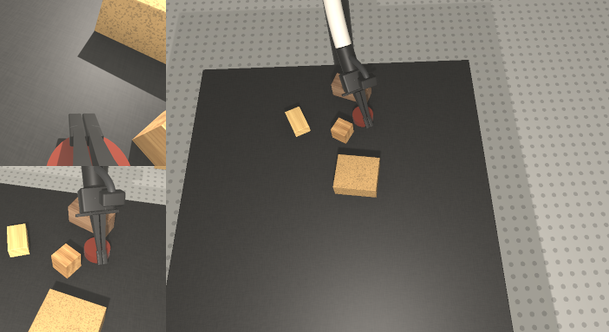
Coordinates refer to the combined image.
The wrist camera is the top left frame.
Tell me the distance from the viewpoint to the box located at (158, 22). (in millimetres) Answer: I'd estimate 160 mm.
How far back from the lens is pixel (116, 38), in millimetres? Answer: It's about 194 mm away.
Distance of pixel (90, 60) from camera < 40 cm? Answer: yep
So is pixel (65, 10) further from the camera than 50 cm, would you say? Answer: nope
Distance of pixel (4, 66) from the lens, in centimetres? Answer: 15.7 cm.
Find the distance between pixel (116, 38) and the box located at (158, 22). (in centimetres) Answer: I'd say 4.6 cm.
